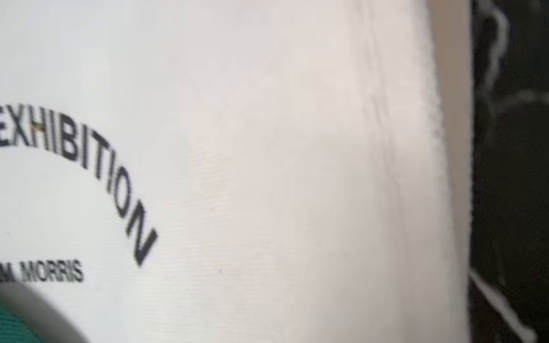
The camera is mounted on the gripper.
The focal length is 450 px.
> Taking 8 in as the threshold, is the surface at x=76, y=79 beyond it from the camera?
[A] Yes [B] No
[B]
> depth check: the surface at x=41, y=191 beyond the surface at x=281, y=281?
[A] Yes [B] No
[A]
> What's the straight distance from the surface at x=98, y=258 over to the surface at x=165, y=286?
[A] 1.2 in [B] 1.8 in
[A]
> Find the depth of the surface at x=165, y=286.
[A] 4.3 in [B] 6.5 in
[A]
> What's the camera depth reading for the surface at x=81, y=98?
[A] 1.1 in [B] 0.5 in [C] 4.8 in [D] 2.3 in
[C]
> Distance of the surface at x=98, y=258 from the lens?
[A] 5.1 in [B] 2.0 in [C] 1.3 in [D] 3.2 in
[A]
